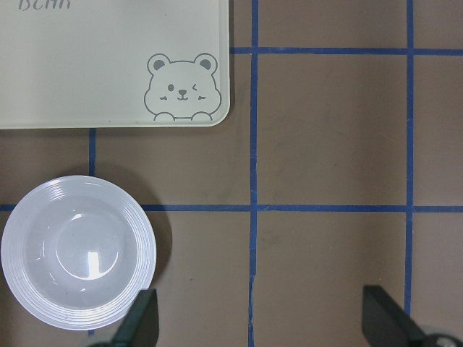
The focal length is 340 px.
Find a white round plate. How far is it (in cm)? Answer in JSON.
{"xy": [79, 251], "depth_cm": 50.4}
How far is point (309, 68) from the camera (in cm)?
51.0
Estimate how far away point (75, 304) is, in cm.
48.8
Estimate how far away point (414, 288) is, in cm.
51.2
